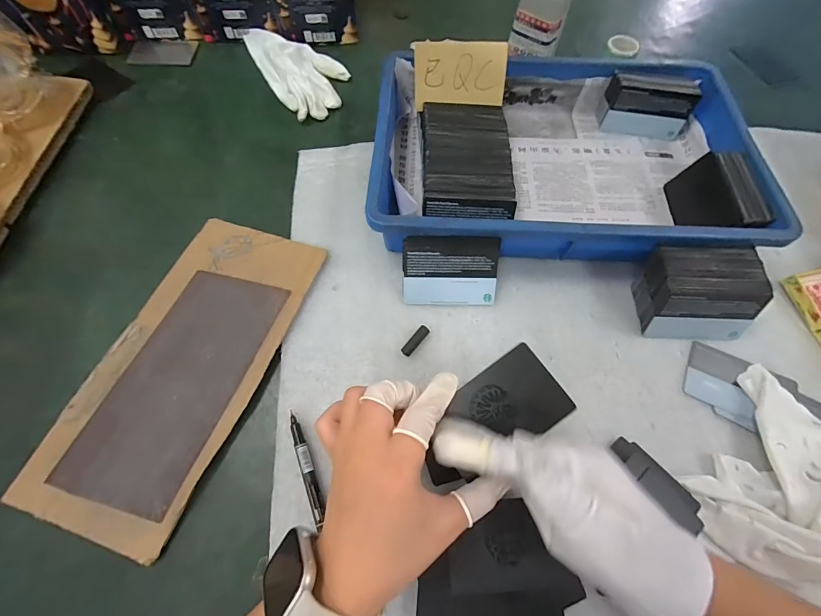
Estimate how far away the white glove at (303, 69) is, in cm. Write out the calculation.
Endpoints: (248, 29), (329, 114)
Physical size ≈ 15.6 cm
Apparent size = √((329 - 248)² + (114 - 29)²) = 117 px
Focal length ≈ 370 px
Distance = focal length × physical size / apparent size = 370 × 15.6 / 117 = 49.3 cm
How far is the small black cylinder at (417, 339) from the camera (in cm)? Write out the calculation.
Endpoints: (427, 327), (403, 355)
Physical size ≈ 3.3 cm
Apparent size = √((427 - 403)² + (355 - 327)²) = 37 px
Distance = focal length × physical size / apparent size = 370 × 3.3 / 37 = 33.0 cm
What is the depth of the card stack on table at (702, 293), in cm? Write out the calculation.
Endpoints: (632, 293), (773, 295)
Physical size ≈ 12.6 cm
Apparent size = √((773 - 632)² + (295 - 293)²) = 141 px
Distance = focal length × physical size / apparent size = 370 × 12.6 / 141 = 33.1 cm
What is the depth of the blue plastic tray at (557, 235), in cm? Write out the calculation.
Endpoints: (365, 200), (799, 217)
Physical size ≈ 45.9 cm
Apparent size = √((799 - 365)² + (217 - 200)²) = 434 px
Distance = focal length × physical size / apparent size = 370 × 45.9 / 434 = 39.1 cm
